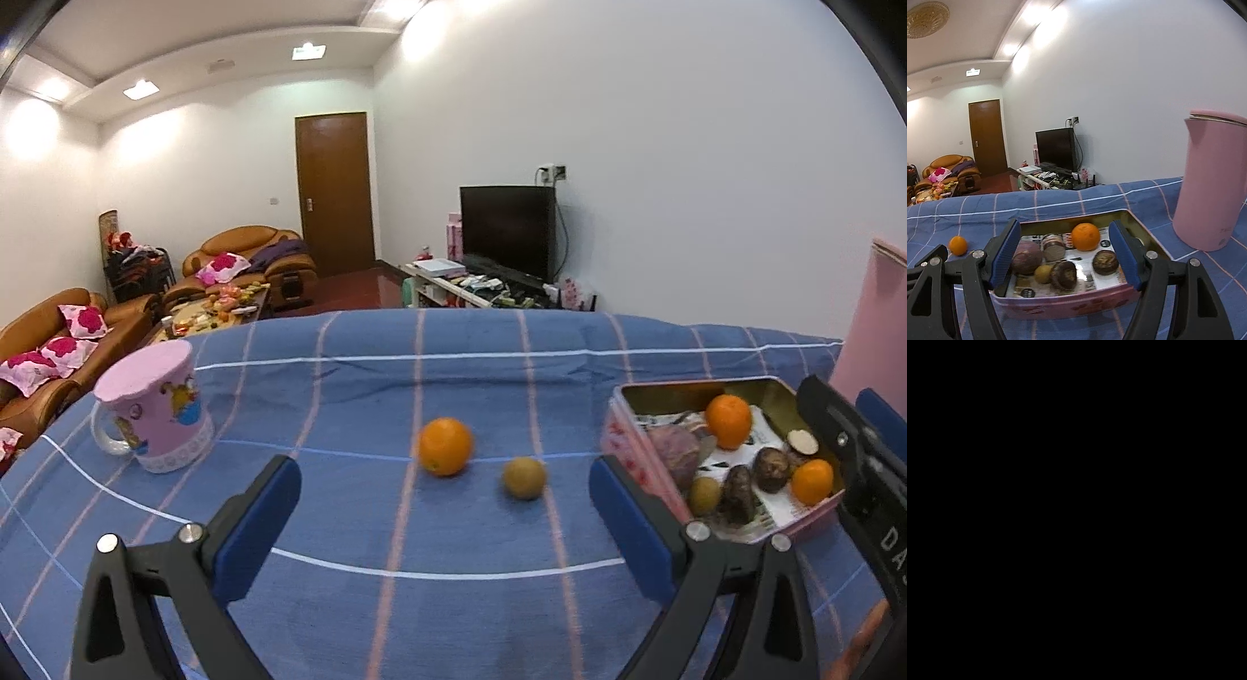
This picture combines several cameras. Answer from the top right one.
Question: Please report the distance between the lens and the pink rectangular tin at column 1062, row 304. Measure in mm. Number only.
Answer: 112

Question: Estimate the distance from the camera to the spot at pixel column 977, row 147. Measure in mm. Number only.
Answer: 3667

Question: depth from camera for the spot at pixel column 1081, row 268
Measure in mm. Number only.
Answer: 198

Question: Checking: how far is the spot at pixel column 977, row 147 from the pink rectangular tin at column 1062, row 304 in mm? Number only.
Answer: 4486

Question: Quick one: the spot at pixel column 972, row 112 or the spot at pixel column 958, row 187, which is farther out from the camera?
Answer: spot at pixel column 972, row 112

